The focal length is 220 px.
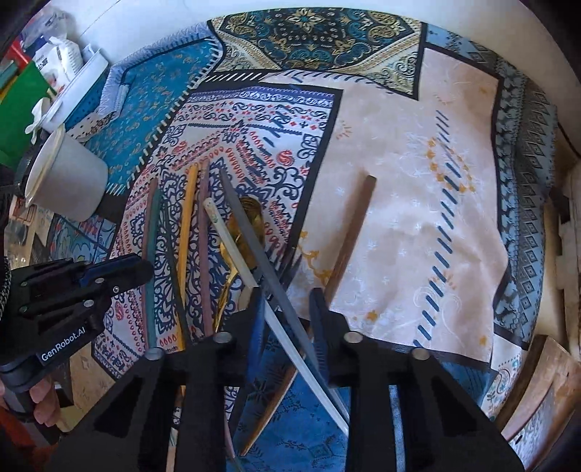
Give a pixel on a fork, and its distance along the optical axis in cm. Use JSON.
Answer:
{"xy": [287, 258], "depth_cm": 14.1}

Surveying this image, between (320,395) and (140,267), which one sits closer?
(320,395)

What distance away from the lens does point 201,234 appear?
0.509 feet

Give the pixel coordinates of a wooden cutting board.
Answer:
(537, 385)

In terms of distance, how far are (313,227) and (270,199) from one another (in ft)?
0.116

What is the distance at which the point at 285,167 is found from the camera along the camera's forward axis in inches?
6.13

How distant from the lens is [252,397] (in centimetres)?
12.4

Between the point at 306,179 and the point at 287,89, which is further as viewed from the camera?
the point at 287,89

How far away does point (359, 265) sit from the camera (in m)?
0.133

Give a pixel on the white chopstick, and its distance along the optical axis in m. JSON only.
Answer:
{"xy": [232, 243], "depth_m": 0.140}

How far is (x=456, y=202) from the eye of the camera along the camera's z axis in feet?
0.419

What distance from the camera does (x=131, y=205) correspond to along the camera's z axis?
178mm

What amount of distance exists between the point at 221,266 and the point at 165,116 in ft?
0.632

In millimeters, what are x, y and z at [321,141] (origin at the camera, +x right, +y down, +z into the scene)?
(28, -75, 158)

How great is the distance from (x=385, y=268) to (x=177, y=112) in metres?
0.254

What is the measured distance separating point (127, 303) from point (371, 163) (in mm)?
230

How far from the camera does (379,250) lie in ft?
0.437

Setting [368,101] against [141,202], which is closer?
[368,101]

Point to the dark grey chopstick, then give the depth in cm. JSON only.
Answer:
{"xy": [251, 232], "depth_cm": 13.4}

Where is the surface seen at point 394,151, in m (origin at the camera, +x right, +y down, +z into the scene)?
(0.083, -0.067, 0.145)

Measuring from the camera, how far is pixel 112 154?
0.687 feet
